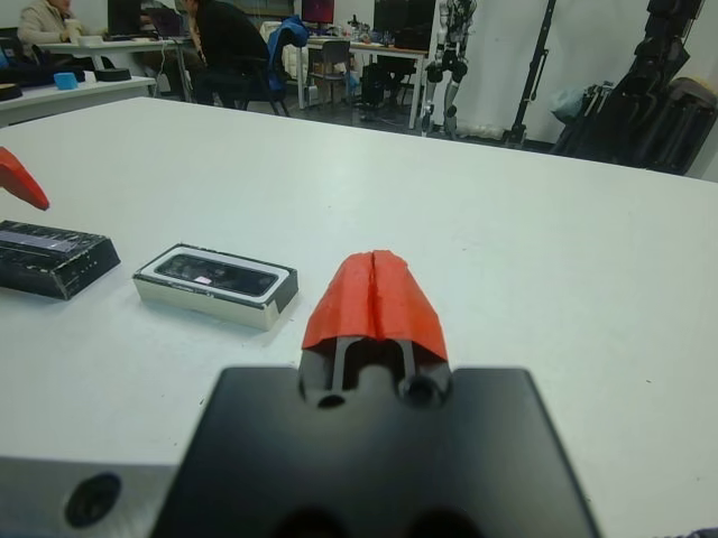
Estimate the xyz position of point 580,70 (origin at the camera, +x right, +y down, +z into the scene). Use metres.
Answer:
(1.766, -1.849, 2.772)

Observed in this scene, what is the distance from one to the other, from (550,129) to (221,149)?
342.6 cm

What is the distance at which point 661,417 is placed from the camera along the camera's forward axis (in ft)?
0.643

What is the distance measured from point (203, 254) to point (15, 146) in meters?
0.537

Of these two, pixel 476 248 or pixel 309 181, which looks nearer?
pixel 476 248

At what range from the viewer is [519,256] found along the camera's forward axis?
328mm

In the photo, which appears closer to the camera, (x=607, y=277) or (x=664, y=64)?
(x=607, y=277)

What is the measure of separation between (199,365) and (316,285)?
0.346 ft

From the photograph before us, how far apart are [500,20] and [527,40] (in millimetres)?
290

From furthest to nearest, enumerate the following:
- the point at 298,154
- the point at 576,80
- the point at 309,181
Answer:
the point at 576,80
the point at 298,154
the point at 309,181

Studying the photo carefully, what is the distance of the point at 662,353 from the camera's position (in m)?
0.236

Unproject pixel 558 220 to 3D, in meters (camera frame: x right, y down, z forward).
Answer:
(0.224, -0.083, 0.398)

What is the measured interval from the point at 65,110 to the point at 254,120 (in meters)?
0.635

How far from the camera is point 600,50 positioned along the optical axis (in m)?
2.653

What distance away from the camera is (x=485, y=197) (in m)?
0.439

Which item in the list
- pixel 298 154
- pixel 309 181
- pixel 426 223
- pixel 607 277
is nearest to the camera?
pixel 607 277

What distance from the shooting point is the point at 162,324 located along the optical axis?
230 millimetres

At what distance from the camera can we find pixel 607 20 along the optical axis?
8.321ft

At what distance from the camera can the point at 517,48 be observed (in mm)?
2886

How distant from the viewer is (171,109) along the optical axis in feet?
2.387

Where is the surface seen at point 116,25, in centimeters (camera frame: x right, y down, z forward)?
(-188.5, -196.9, 240.2)

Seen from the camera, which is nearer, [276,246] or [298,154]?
[276,246]

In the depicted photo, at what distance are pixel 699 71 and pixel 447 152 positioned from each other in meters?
3.145
